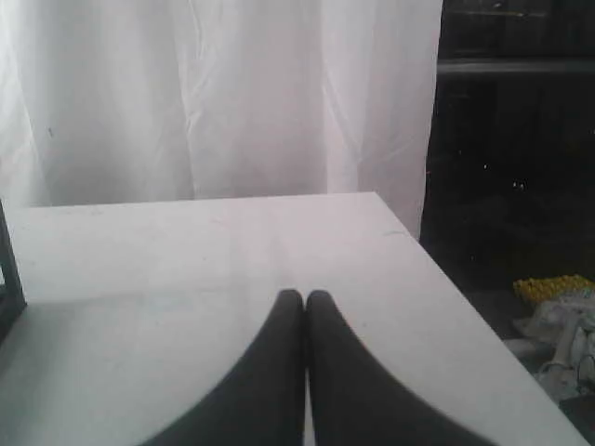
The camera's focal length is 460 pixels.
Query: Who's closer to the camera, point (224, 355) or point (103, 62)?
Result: Point (224, 355).
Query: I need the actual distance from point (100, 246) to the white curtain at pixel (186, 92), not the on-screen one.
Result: About 305mm.
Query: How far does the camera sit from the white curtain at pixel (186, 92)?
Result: About 758mm.
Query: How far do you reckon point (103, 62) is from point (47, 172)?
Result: About 218mm.
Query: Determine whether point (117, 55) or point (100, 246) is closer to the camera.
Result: Point (100, 246).
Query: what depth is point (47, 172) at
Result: About 793mm.
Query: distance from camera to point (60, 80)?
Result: About 735mm.
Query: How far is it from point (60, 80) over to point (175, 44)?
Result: About 192mm.
